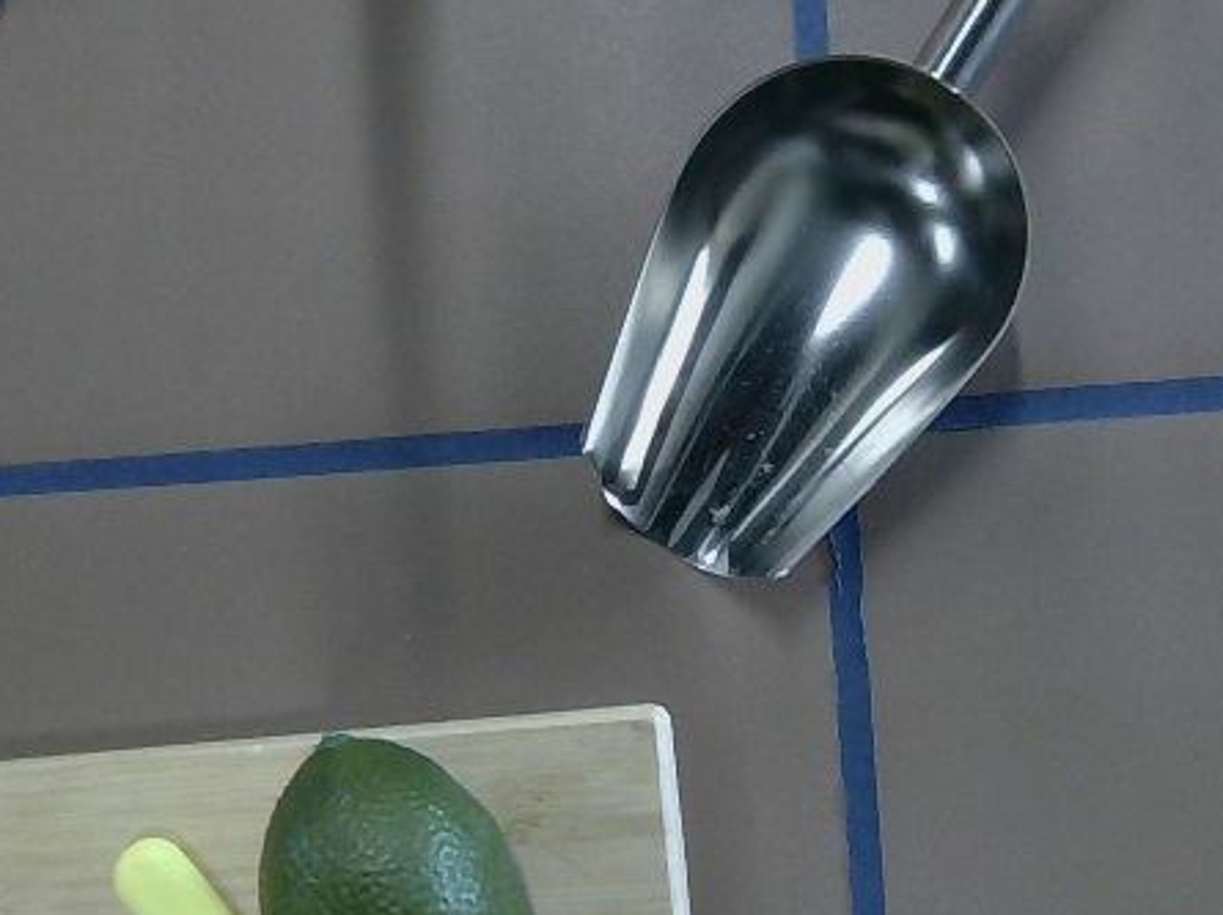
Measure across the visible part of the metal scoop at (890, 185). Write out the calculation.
Physical size ~ 8.8 cm
Endpoints: (715, 123), (1025, 233)
Size in pixels = sqrt((1025 - 715)**2 + (233 - 123)**2) = 329 px
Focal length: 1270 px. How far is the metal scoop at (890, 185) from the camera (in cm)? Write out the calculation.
Depth = focal length * physical size / size in pixels = 1270 * 8.8 / 329 = 34.0 cm
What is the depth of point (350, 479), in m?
0.39
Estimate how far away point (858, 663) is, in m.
0.37
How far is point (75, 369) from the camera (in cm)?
40.6
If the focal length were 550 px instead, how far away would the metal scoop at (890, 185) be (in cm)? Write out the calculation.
Depth = focal length * physical size / size in pixels = 550 * 8.8 / 329 = 14.7 cm
